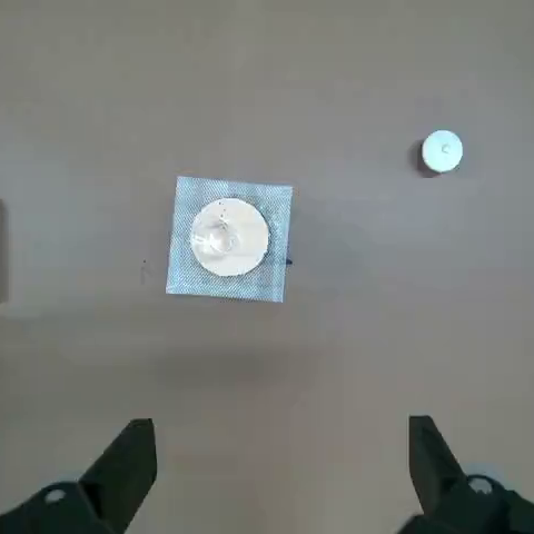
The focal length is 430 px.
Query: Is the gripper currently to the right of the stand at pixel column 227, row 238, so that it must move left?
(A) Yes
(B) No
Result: A
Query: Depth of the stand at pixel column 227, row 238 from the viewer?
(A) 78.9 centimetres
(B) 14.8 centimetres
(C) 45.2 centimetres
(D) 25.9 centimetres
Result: C
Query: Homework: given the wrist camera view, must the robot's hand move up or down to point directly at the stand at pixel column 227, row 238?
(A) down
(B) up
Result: B
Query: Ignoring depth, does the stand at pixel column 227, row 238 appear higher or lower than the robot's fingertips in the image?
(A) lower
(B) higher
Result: B
